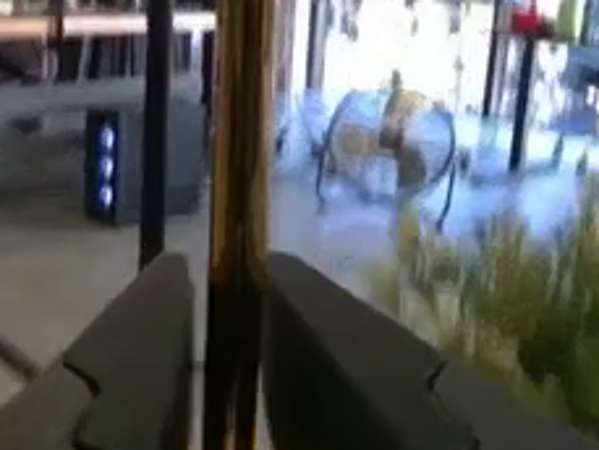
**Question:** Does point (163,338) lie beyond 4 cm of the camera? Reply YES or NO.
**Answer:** YES

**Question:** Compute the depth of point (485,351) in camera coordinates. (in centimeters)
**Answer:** 25.1 cm

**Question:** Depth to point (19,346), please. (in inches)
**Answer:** 97.1 in

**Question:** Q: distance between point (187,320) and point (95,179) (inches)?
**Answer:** 142.0 in

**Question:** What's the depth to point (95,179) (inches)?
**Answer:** 140.8 in

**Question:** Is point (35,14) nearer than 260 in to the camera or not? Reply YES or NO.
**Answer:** YES

